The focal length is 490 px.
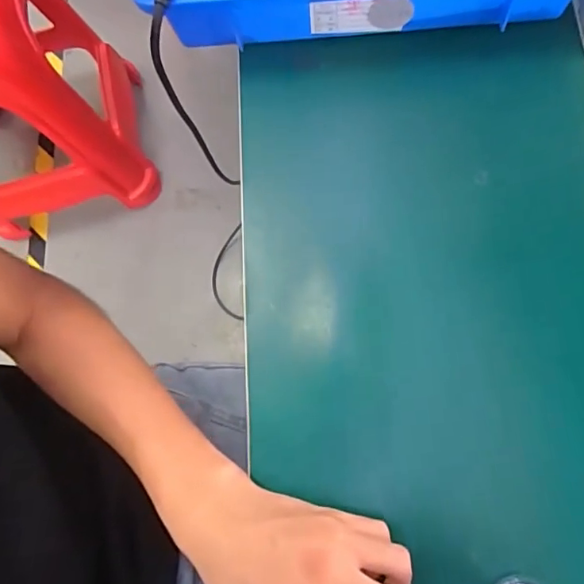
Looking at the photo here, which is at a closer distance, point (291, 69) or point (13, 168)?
point (291, 69)

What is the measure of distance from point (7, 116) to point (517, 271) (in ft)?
4.647

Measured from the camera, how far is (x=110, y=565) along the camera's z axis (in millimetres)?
423

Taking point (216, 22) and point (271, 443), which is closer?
point (216, 22)

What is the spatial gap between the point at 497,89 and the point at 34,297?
41.2cm

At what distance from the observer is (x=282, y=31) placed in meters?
0.409

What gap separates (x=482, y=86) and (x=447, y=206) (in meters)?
0.121

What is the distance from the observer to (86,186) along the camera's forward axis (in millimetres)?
1119

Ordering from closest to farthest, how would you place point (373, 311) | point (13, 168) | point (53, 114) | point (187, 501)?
1. point (187, 501)
2. point (373, 311)
3. point (53, 114)
4. point (13, 168)

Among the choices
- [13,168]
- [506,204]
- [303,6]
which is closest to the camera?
[303,6]

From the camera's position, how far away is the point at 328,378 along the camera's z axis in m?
0.574

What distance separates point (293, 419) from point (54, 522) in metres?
0.257

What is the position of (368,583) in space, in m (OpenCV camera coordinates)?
(0.044, 0.160, 0.281)

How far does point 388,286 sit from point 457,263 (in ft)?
0.256

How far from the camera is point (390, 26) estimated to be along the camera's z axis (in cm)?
39.9

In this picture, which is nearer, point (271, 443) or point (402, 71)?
point (402, 71)

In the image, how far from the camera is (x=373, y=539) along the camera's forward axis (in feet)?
1.002

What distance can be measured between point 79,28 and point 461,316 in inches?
45.53

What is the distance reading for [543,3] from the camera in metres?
0.370

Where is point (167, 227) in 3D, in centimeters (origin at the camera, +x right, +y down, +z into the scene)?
(-30.7, -16.7, 127.4)

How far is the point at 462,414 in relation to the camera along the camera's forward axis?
0.534 m

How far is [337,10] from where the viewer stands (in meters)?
0.384

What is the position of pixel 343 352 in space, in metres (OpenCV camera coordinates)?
(0.061, 0.068, 0.566)
